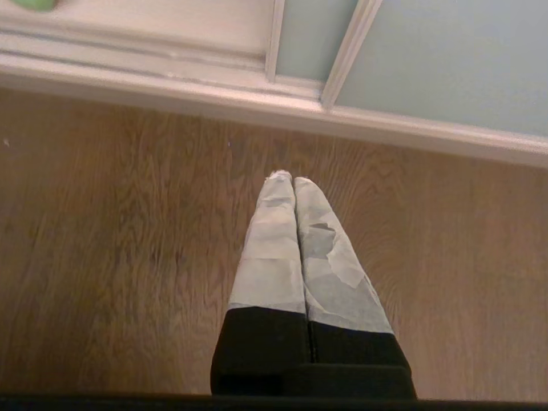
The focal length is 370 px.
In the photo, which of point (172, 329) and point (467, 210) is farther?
point (467, 210)

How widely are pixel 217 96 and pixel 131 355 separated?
1.485ft

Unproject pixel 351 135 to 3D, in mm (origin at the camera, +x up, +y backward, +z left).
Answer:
(131, -691, -142)

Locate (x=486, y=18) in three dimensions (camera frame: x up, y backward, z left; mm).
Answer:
(207, -415, -234)

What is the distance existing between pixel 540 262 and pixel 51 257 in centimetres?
86.8

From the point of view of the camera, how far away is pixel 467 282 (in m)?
0.667

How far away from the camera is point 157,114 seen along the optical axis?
676 millimetres

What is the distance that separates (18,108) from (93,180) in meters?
0.203

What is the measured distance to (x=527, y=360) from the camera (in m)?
0.649

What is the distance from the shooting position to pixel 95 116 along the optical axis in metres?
0.663

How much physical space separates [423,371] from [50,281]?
25.30 inches

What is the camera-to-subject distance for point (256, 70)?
2.090 ft

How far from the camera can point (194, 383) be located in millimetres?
580

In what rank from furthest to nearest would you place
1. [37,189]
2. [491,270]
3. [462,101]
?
1. [491,270]
2. [37,189]
3. [462,101]

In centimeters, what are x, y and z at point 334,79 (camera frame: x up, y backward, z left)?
(18.7, -54.8, -8.9)

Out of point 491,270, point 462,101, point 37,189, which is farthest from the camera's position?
point 491,270

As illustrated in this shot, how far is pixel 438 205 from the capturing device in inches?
27.24

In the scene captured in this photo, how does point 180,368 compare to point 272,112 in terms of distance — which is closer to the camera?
point 180,368

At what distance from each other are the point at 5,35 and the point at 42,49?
0.228 feet

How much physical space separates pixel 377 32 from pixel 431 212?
36.4cm

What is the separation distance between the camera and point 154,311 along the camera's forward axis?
0.598 m

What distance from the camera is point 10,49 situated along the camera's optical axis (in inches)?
23.76

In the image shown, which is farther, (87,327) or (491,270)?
(491,270)
